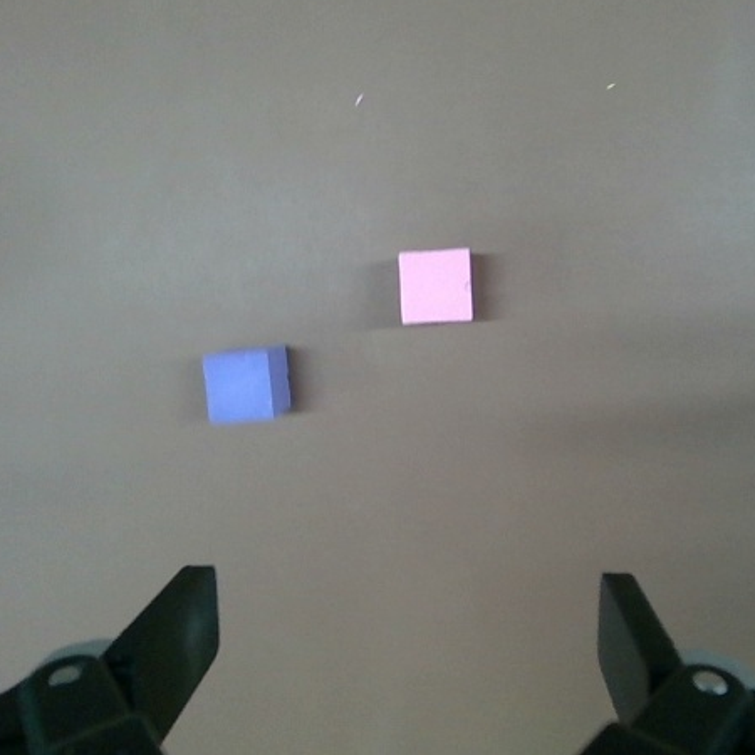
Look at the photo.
<question>Align with the loose purple block located at column 245, row 385: left or right?</question>
<answer>left</answer>
<question>how about the loose pink block located at column 435, row 287, up or down from the tool axis in the gripper cam?</question>
<answer>up</answer>
<question>Along the gripper's pointing direction, how far is the fingertip plane from the loose purple block located at column 245, row 385 in meters?</question>
<answer>0.403</answer>
<question>Where does the loose purple block located at column 245, row 385 lie vertically with respect to the gripper's line of approach, according to the wrist camera in meters? Count down as positive.</question>
<answer>-0.006</answer>
<question>How far should the end effector advance along its axis to be level with the loose pink block located at column 435, row 287 in meters?</question>
<answer>0.392</answer>
